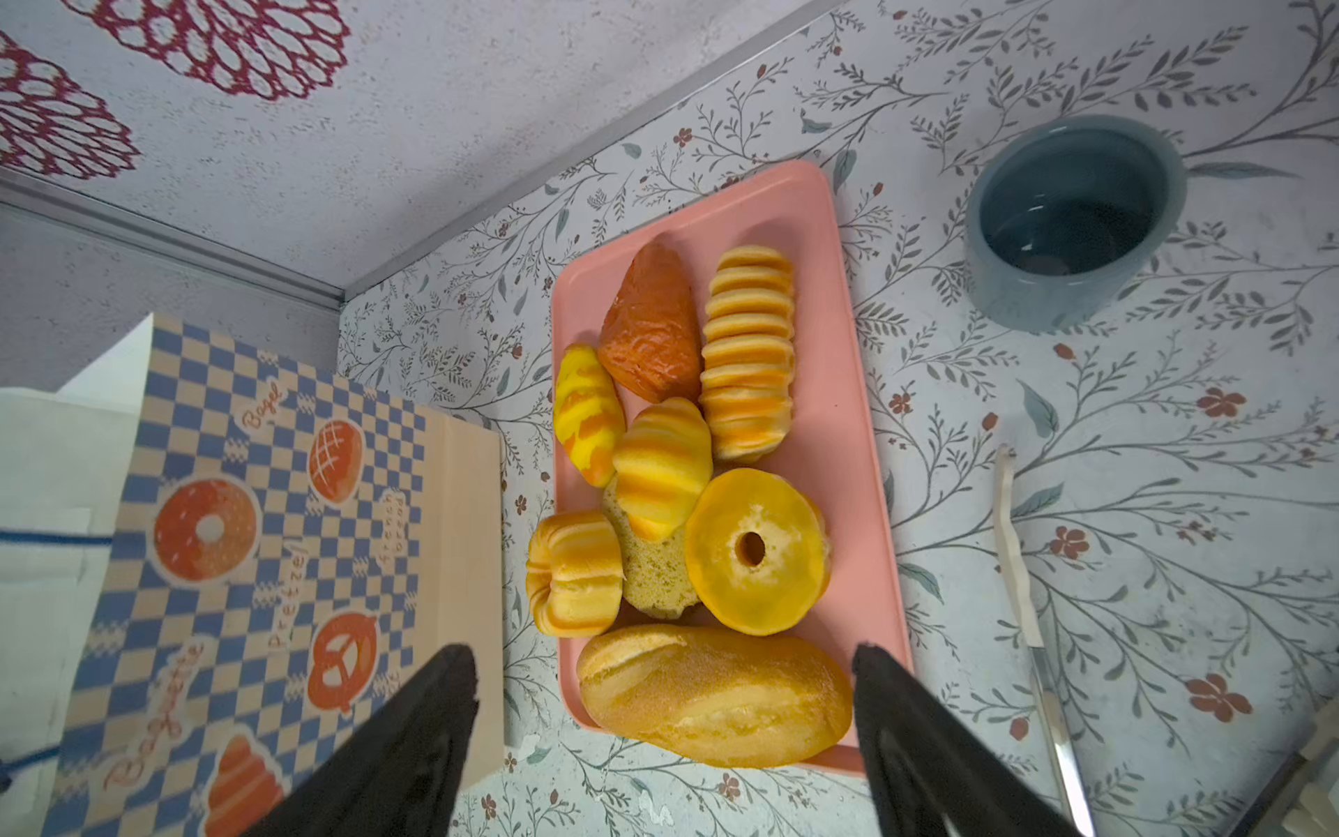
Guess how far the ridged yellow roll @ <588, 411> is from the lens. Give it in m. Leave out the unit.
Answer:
0.386
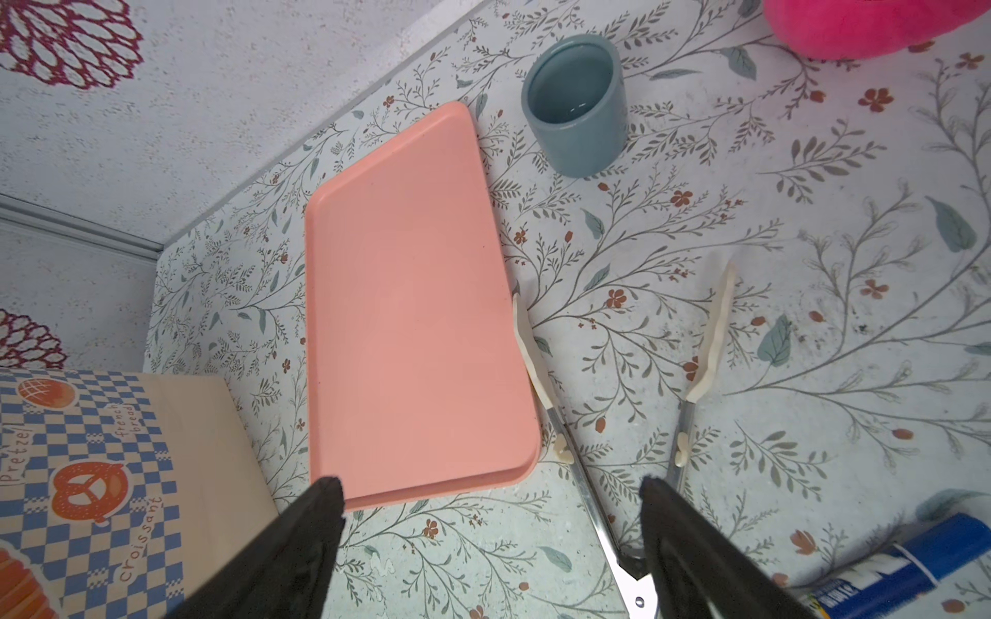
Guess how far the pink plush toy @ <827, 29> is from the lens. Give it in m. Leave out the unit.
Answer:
0.218
